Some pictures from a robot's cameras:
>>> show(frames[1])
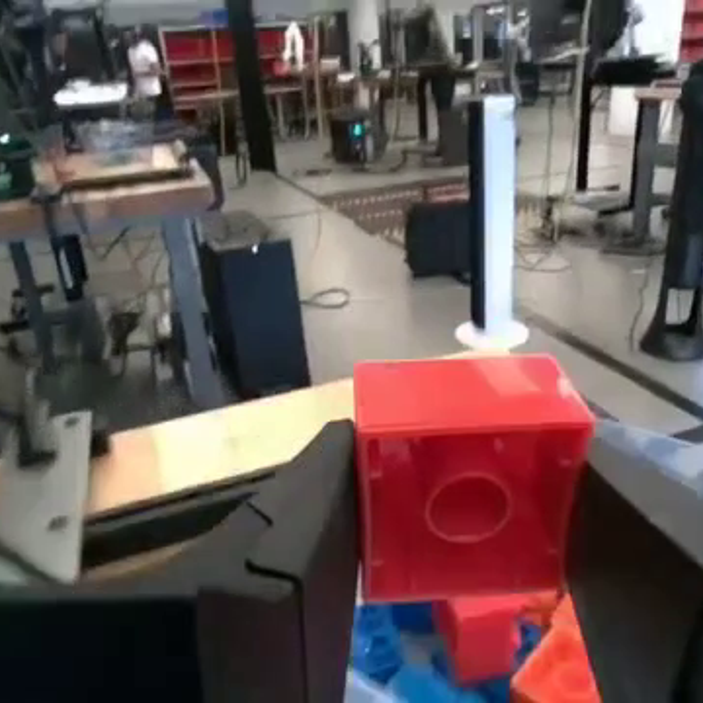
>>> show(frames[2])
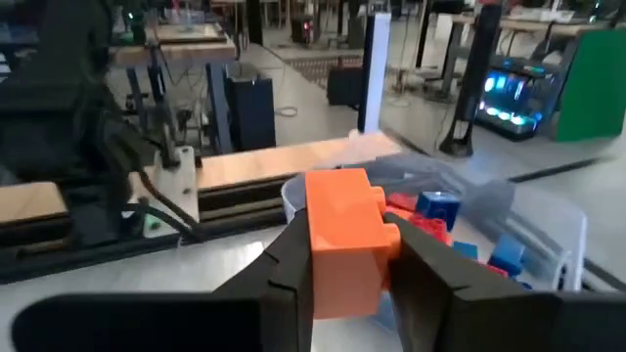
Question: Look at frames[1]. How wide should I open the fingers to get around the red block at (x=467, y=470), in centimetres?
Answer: It measures about 3.2 cm.

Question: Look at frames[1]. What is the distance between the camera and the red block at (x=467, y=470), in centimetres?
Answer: It's about 8.6 cm away.

